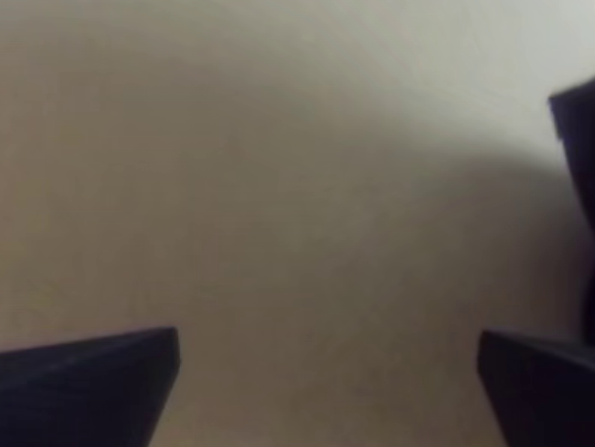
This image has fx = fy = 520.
**Question:** Which is farther away in this picture, pixel <120, 285> or pixel <207, 32>? Answer in a sentence.
**Answer:** Depth comparison of pixel <120, 285> and pixel <207, 32>: the farther is pixel <207, 32>.

**Question:** Please compute the straight-line distance between pixel <120, 285> and pixel <36, 66>. Answer in a sentence.
**Answer:** The straight-line distance between pixel <120, 285> and pixel <36, 66> is 166 mm.

**Question:** At what distance from the camera does pixel <507, 143> appear? Answer in a sentence.
**Answer:** From the lens, pixel <507, 143> is about 325 mm away.

**Question:** Please estimate how far pixel <408, 138> lies from pixel <75, 146>. Answer in a sentence.
**Answer:** Measured in 3D, the distance from pixel <408, 138> to pixel <75, 146> is 205 mm.

**Question:** How much distance lies between pixel <207, 32> and pixel <507, 143>, point to point? Answer in a sentence.
**Answer:** The straight-line distance between pixel <207, 32> and pixel <507, 143> is 216 mm.

**Question:** For this image, determine the depth of pixel <36, 66>. Answer in a sentence.
**Answer:** Looking through the camera, pixel <36, 66> is about 307 mm away.

**Question:** Let me know the depth of pixel <408, 138>. Answer in a sentence.
**Answer:** The range from the camera to pixel <408, 138> is 316 mm.

**Question:** What's the camera depth reading for pixel <150, 191>? Answer in a sentence.
**Answer:** The estimated depth of pixel <150, 191> from the camera is 285 mm.

